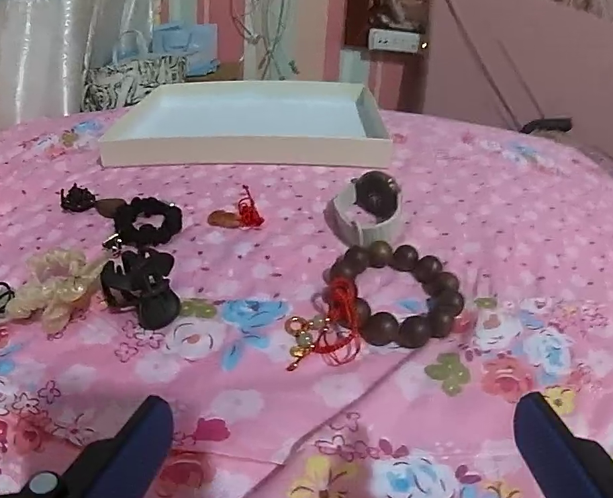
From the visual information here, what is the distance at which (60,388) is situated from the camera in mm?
199

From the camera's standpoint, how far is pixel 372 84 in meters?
1.187

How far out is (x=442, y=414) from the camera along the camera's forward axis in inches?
7.69

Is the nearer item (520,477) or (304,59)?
(520,477)

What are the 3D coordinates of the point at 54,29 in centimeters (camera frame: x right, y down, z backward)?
(-48.0, -41.4, -59.2)

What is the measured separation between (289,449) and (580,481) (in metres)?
0.141

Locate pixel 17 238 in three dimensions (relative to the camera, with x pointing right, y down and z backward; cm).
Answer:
(-27.1, -1.4, -31.8)

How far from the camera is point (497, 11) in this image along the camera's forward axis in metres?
0.933

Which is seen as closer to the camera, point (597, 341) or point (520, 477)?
point (520, 477)

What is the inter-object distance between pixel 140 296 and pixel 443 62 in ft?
3.424

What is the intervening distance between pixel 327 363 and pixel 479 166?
1.070 ft

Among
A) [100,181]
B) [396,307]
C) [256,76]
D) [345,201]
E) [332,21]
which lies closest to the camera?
[396,307]

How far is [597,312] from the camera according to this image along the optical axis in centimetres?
25.9

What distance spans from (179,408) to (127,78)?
0.816 m

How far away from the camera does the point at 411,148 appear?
0.479 metres

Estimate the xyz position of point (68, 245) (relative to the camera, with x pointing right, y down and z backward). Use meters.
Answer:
(-0.204, -0.006, -0.313)

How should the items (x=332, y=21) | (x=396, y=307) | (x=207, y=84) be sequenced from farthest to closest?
(x=332, y=21) → (x=207, y=84) → (x=396, y=307)

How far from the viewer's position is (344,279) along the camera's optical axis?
0.842 feet

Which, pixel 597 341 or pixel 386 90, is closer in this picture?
pixel 597 341

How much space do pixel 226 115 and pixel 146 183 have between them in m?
0.212

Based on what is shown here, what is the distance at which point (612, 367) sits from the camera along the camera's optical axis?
215 mm

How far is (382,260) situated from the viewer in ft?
0.969

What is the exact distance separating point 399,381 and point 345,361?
3.3 centimetres
